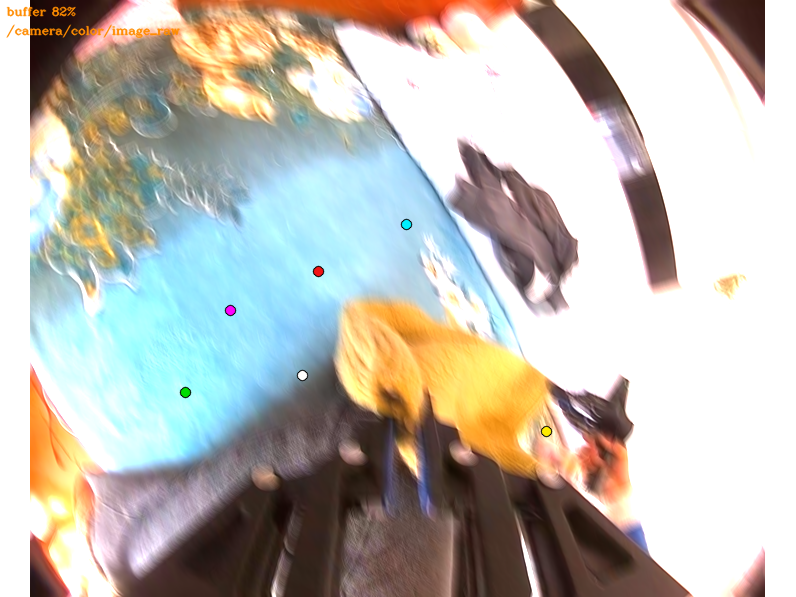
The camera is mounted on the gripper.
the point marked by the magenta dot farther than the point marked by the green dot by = 45 mm
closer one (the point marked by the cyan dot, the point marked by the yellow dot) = the point marked by the cyan dot
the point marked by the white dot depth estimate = 266 mm
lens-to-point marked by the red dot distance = 305 mm
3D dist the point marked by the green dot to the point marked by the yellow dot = 873 mm
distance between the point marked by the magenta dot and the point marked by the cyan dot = 316 mm
